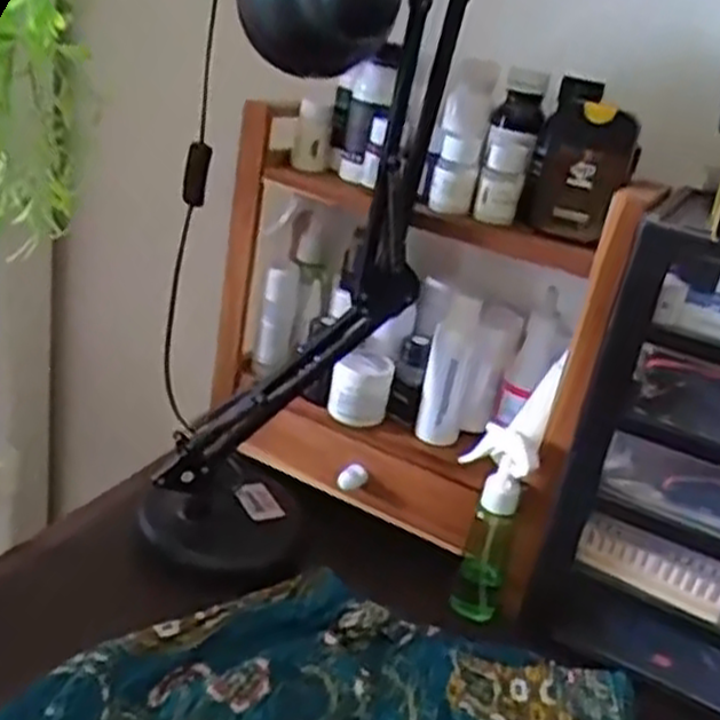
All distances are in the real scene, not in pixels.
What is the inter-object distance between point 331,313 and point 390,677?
298 millimetres

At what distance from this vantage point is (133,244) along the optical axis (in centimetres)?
95.4

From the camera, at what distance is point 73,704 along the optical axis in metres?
0.524

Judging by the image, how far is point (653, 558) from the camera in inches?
25.09

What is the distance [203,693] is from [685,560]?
34.9 centimetres

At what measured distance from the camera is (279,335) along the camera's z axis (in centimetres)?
74.9

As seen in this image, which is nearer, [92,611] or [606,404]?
[606,404]

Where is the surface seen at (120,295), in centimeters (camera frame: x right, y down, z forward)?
(-28.0, -7.5, 99.6)

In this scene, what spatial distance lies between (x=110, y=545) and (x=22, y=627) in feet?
0.310

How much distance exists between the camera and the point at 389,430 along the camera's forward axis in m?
0.722

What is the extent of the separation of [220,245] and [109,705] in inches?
16.08

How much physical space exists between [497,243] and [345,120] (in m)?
0.171

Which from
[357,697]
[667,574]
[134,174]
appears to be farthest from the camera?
[134,174]

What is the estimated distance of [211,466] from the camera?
2.289ft

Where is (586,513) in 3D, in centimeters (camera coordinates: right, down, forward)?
(16.3, 11.1, 63.4)

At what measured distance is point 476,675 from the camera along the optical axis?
61.4 centimetres

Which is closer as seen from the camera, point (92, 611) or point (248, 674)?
point (248, 674)

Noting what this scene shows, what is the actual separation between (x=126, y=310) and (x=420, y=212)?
484 mm

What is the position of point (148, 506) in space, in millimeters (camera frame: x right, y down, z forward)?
(-178, 123, 715)

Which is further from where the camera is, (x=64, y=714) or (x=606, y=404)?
(x=606, y=404)

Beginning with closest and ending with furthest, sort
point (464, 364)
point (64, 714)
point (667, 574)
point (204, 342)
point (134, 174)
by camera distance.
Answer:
point (64, 714) → point (667, 574) → point (464, 364) → point (204, 342) → point (134, 174)

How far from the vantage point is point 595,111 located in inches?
23.23

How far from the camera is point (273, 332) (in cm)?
74.9
